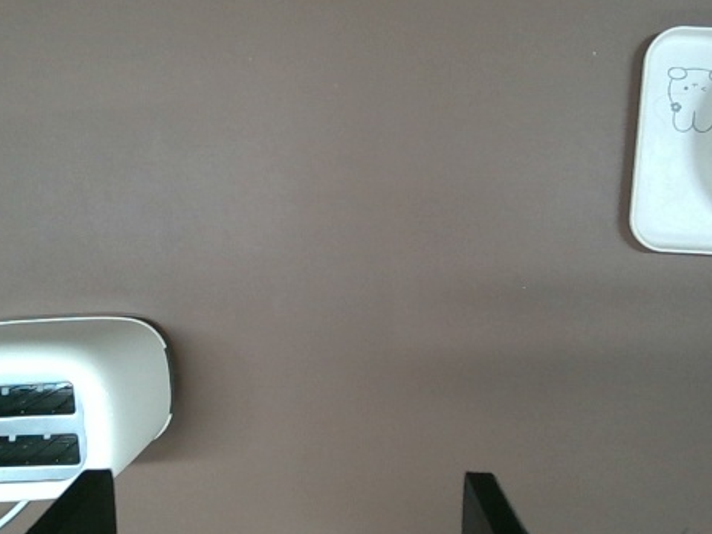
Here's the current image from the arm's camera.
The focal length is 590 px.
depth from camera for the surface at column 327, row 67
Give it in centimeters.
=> 60.8cm, roughly.
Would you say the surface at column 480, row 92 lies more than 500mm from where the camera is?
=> yes
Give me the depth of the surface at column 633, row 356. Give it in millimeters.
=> About 627mm.
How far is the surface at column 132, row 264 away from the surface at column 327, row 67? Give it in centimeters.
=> About 28.6cm apart.
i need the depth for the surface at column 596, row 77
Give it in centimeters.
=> 61.8cm from the camera.
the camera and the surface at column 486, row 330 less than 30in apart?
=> yes
